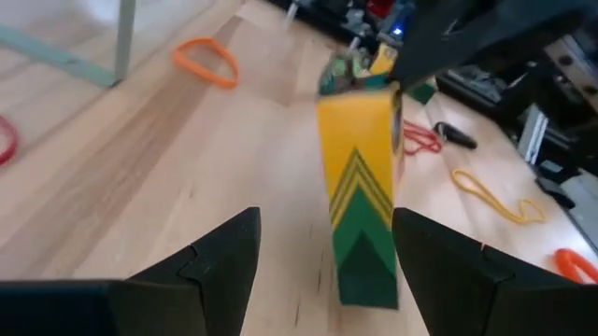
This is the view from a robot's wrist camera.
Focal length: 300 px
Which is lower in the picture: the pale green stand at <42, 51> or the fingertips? The fingertips are lower in the picture.
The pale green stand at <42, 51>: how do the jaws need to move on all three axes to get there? You'd move 0.169m left, 0.061m up and 0.099m forward.
